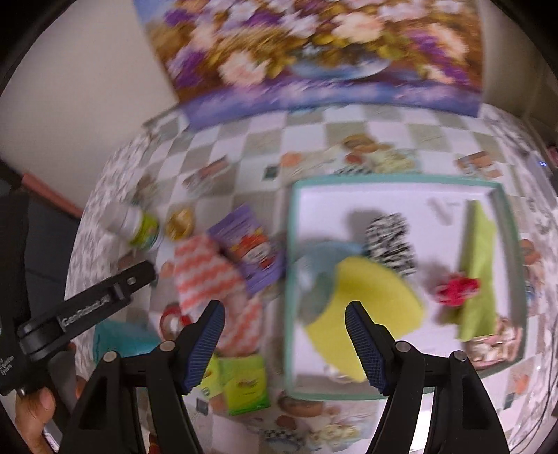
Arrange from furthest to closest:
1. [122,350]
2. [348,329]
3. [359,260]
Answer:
[122,350] > [359,260] > [348,329]

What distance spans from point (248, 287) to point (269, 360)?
87mm

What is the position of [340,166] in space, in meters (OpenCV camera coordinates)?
(0.077, -0.105, 0.263)

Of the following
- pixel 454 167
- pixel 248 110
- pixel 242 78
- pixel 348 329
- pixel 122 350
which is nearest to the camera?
pixel 348 329

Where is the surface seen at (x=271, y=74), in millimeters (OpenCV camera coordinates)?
(-18, -284, 272)

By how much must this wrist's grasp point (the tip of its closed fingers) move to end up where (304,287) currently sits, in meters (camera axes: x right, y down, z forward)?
(0.020, 0.003, 0.074)

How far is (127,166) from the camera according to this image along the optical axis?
17.49 inches

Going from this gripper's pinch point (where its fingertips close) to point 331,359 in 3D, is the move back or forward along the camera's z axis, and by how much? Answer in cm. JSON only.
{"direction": "forward", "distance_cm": 3.5}

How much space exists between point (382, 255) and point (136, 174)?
534mm

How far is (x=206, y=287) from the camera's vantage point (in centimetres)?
21.2

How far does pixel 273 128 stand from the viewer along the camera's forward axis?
31.9 cm

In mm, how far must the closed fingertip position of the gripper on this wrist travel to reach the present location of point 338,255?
96

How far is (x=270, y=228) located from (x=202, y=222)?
0.108 m

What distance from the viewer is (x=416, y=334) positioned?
0.178 meters

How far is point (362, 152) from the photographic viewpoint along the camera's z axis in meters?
0.261

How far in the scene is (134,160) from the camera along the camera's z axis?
440 mm

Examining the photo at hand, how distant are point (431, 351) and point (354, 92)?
0.384 metres

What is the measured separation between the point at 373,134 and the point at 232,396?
37.6 centimetres

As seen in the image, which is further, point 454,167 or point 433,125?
point 433,125

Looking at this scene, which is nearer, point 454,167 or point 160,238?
point 454,167

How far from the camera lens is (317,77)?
10.52 inches

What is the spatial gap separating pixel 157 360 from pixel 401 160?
0.317m

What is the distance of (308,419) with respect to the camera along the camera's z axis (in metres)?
0.179

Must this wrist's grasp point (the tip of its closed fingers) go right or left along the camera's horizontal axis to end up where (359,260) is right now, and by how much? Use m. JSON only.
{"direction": "right", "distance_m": 0.056}

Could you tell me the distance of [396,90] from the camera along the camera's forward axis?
0.251m

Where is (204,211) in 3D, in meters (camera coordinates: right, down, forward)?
(-0.116, -0.052, 0.303)

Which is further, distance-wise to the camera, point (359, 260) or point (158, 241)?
point (158, 241)
